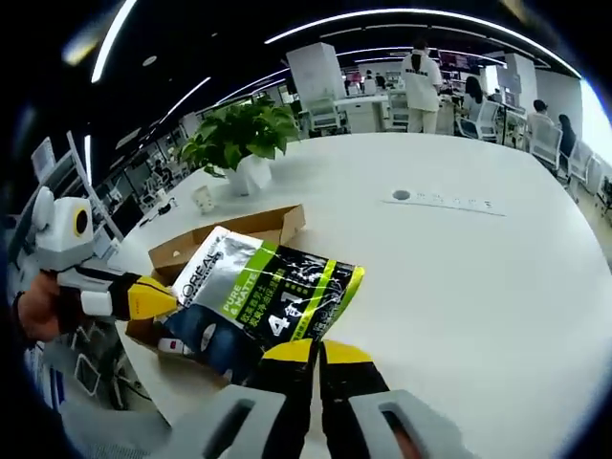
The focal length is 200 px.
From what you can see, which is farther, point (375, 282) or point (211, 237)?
point (375, 282)

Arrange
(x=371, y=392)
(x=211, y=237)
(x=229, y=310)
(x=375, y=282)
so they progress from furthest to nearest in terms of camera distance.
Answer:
(x=375, y=282), (x=211, y=237), (x=229, y=310), (x=371, y=392)

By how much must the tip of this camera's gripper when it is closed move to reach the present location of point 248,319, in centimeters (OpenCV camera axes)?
(-6.1, -0.2, 0.8)

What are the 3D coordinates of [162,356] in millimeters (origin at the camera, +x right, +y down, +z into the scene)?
(-294, 209, 258)

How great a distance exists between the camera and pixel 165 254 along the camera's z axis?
0.350m

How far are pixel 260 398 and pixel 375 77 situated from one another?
6.322 meters

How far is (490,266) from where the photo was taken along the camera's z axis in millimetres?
231

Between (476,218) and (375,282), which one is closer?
(375,282)

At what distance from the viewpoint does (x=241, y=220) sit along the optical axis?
0.414m

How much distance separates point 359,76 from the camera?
155.88 inches

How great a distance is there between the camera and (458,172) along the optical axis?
436 millimetres

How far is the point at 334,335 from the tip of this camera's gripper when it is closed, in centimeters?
12.6

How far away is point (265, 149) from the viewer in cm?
51.0

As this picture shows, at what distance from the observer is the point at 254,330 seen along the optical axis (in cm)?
13.1

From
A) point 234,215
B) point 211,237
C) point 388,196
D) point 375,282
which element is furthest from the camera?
point 234,215

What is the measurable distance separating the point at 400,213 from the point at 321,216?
6.50 inches

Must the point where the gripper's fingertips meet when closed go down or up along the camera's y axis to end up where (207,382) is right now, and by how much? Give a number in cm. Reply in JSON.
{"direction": "down", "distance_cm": 14.7}

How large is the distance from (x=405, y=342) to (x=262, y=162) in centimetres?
61.6

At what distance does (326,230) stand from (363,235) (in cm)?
7.6

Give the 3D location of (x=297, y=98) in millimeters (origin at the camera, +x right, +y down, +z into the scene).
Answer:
(-497, -3969, 4350)

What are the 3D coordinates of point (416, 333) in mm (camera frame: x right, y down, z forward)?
(122, 106, 209)

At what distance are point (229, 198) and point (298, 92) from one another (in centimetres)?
516.2

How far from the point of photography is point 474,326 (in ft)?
0.604

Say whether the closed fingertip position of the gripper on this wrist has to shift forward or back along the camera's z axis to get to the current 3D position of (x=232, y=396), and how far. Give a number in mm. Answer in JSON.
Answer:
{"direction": "back", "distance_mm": 76}

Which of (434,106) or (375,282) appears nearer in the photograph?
(375,282)

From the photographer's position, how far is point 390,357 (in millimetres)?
198

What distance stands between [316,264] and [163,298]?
13.7cm
